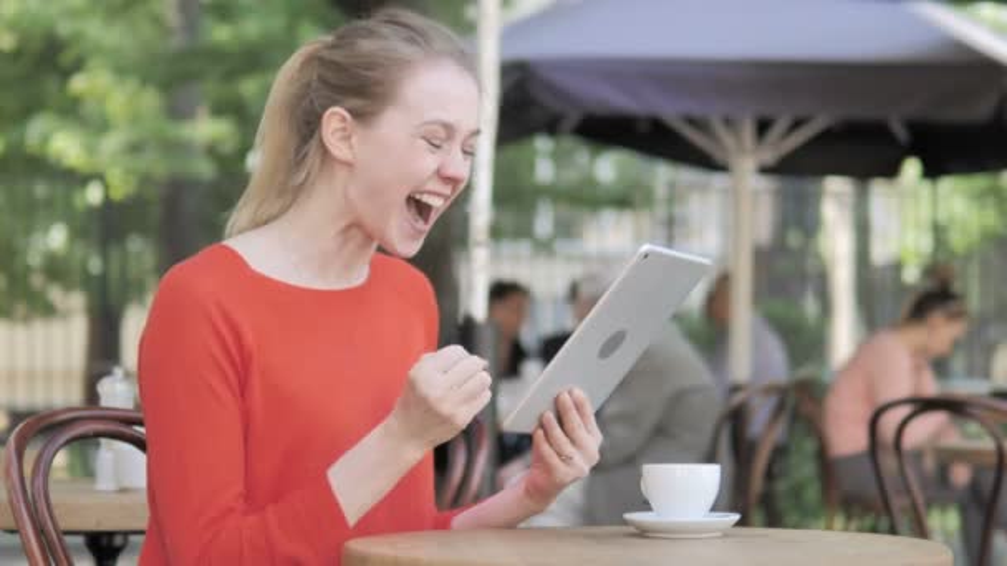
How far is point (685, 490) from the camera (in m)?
3.87
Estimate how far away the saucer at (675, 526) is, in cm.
381.5
